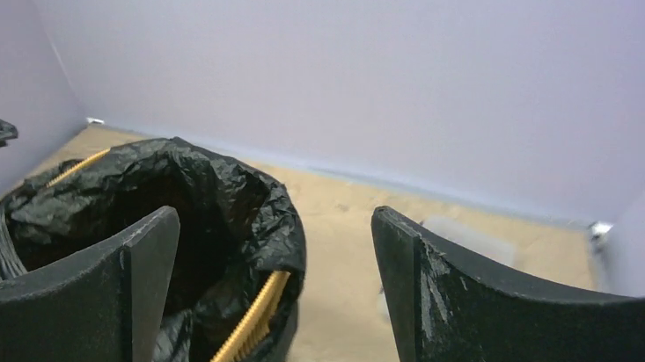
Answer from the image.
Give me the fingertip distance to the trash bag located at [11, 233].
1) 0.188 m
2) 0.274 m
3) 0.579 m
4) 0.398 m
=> 2)
